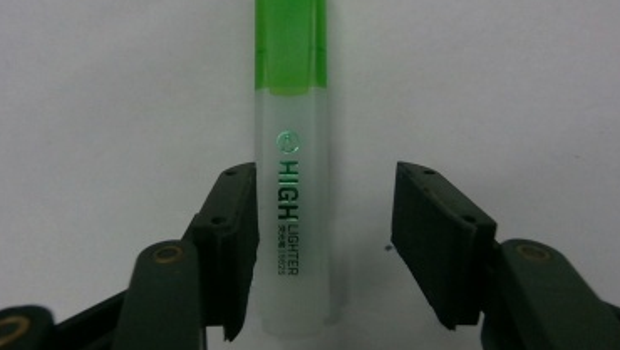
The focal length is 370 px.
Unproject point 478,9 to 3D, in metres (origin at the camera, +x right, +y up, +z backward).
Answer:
(0.060, 0.059, -0.129)

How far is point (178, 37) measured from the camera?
0.138 meters

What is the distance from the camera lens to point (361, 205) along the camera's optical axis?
134 mm

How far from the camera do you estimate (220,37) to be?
13.7 cm

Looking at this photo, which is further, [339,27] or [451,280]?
[339,27]

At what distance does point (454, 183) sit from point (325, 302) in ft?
0.203

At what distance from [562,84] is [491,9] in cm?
3.6

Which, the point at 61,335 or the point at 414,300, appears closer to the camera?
the point at 61,335

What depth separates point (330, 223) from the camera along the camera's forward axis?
135 millimetres

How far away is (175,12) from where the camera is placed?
13.8 cm

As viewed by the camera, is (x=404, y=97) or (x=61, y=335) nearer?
(x=61, y=335)

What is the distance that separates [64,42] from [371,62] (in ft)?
0.403

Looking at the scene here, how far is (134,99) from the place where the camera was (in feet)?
0.459

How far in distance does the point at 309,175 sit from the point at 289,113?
0.073 feet

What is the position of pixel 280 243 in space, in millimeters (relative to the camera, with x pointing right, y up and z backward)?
(-10, -23, -123)

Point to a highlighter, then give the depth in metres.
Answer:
(290, 158), 0.122 metres

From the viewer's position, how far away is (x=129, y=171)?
0.141 metres

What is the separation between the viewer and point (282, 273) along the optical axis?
0.124 metres
